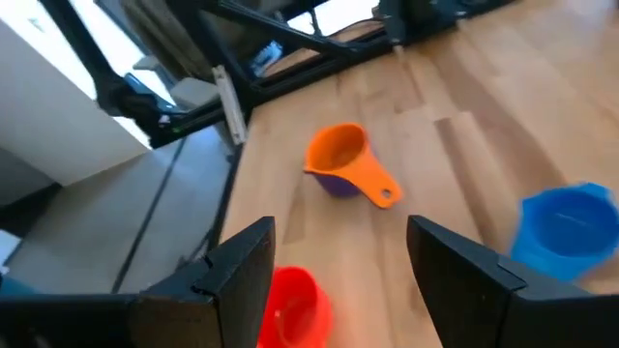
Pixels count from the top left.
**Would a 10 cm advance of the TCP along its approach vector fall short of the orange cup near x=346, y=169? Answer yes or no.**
Yes

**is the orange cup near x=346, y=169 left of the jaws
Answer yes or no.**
No

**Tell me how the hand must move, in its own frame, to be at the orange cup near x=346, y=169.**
2.3 cm right; 5.8 cm down; 22.4 cm forward

